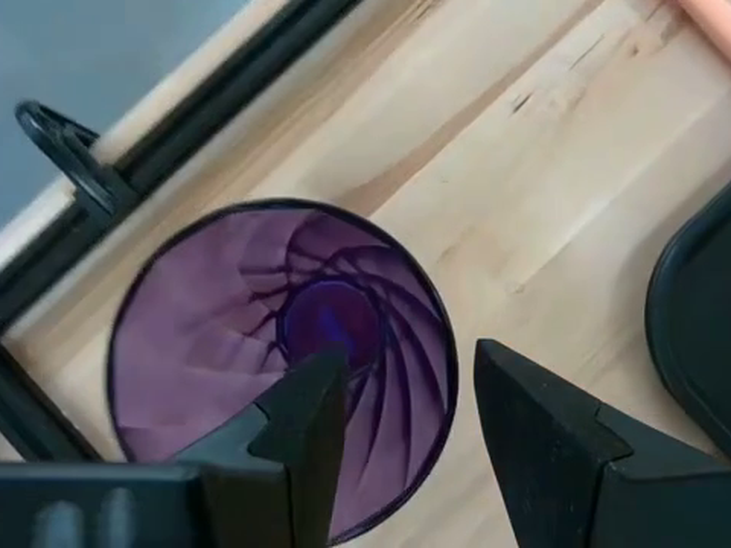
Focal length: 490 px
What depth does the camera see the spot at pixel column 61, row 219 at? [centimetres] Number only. 27.0
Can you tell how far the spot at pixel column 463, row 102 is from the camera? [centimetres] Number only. 28.5
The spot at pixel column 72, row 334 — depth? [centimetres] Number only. 28.6
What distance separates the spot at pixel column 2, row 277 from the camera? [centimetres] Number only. 27.1
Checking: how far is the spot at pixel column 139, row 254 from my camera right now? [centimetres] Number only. 28.6
